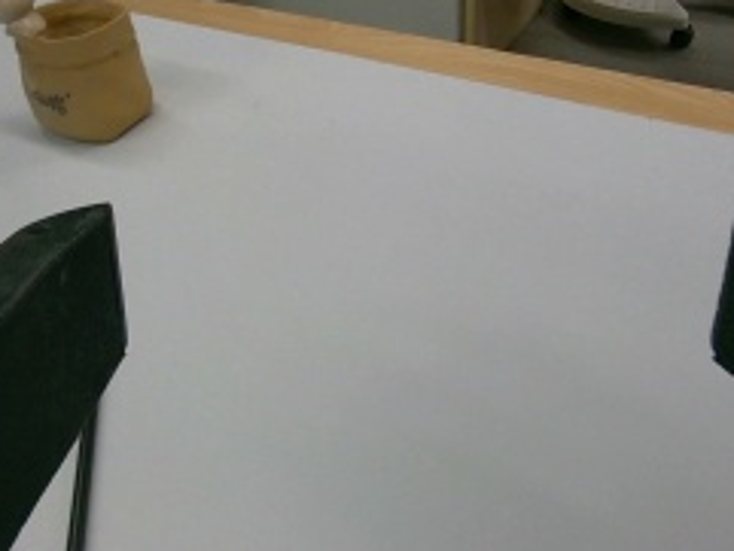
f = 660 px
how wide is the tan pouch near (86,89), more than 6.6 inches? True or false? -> False
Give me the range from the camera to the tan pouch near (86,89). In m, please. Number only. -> 0.421
